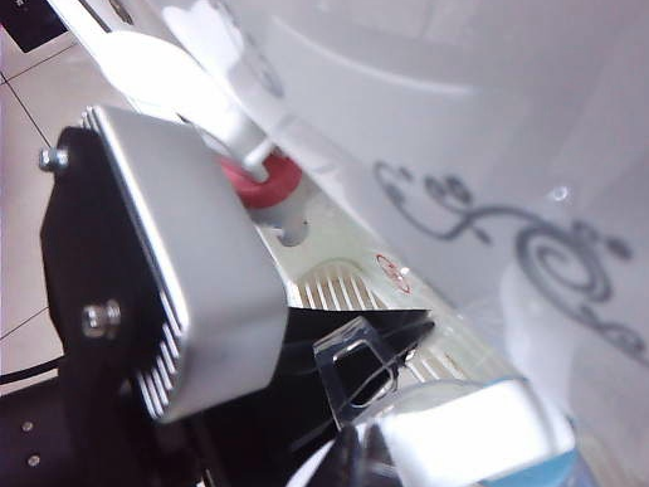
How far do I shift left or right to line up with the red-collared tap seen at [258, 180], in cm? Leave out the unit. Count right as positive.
-3.8
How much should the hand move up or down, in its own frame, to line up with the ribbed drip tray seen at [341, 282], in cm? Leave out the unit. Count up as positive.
-14.3
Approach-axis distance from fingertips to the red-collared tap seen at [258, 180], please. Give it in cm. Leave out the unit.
8.5
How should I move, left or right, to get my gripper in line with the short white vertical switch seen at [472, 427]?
right
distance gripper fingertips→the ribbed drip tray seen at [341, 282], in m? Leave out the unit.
0.258
